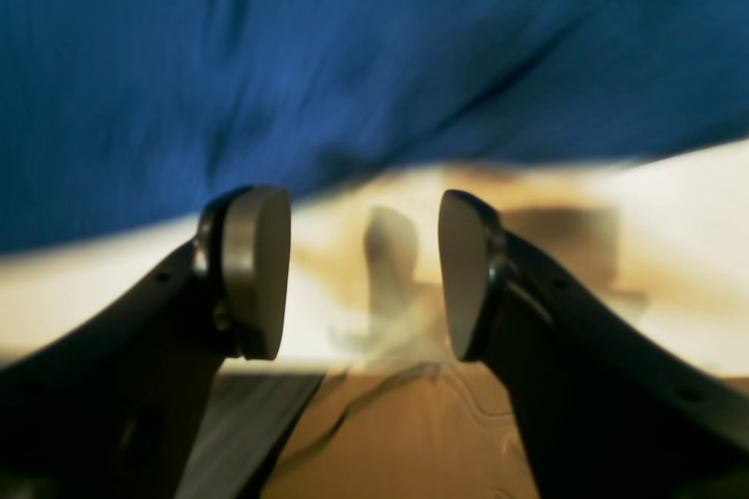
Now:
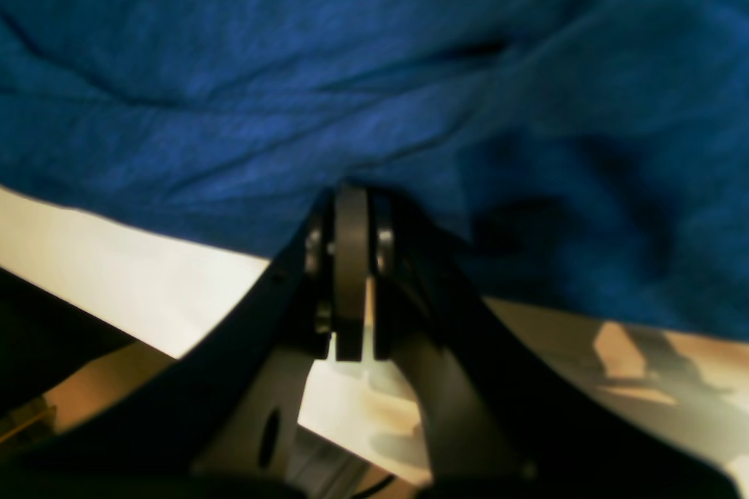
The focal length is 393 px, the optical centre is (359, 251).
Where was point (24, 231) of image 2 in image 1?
out of view
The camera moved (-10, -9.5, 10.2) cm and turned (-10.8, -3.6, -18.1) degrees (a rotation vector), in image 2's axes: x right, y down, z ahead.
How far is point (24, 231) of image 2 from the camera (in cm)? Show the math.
Same point in image 1: out of view, so can't triangulate
Estimated depth ~ 28.6 cm
